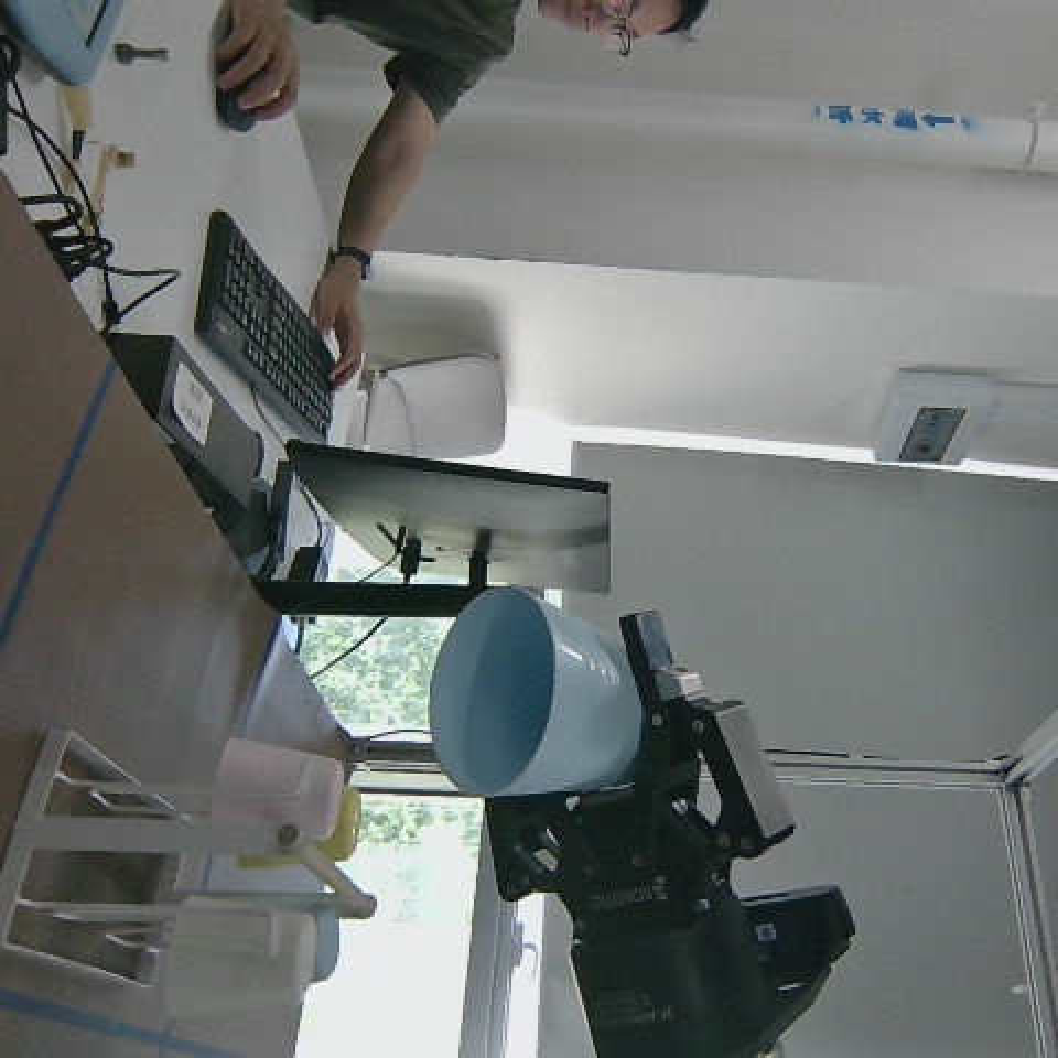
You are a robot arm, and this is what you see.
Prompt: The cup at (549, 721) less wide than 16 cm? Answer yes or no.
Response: Yes.

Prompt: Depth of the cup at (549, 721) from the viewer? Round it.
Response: About 42 cm.

